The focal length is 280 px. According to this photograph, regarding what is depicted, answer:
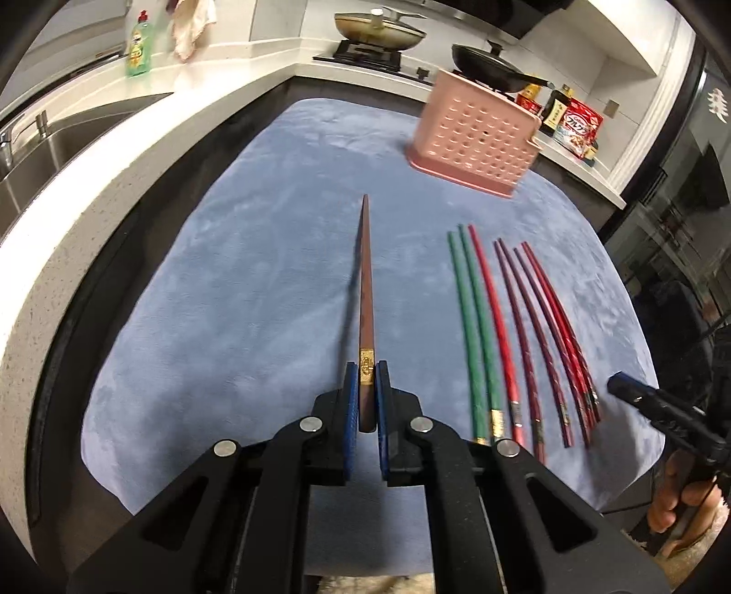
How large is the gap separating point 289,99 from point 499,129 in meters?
0.59

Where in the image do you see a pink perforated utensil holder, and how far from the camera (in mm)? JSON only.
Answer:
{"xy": [475, 133], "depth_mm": 303}

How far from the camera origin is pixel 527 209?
0.40 meters

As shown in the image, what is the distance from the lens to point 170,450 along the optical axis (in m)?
0.11

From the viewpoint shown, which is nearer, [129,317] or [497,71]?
[129,317]

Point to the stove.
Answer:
(373, 50)

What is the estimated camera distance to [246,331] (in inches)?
6.52

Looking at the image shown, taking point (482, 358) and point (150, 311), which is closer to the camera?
point (150, 311)

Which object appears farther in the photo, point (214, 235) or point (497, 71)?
point (497, 71)

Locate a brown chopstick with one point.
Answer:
[365, 292]

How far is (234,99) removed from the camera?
0.30 meters

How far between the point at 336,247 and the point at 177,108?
28.0cm

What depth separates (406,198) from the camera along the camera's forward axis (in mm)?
299

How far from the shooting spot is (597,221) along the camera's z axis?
0.87m

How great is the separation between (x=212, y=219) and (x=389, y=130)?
0.35 m

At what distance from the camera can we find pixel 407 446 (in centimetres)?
6.7

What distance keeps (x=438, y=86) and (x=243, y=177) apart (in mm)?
265

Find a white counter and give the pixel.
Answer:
(92, 155)

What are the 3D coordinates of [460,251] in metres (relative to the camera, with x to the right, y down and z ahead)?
(0.093, -0.044, 0.266)

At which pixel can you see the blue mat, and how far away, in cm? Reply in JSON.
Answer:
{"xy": [256, 255], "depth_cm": 20.1}

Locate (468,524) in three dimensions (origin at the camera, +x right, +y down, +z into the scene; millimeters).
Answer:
(19, 43, 37)

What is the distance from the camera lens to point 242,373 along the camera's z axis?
15.0 cm

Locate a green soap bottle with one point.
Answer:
(139,46)
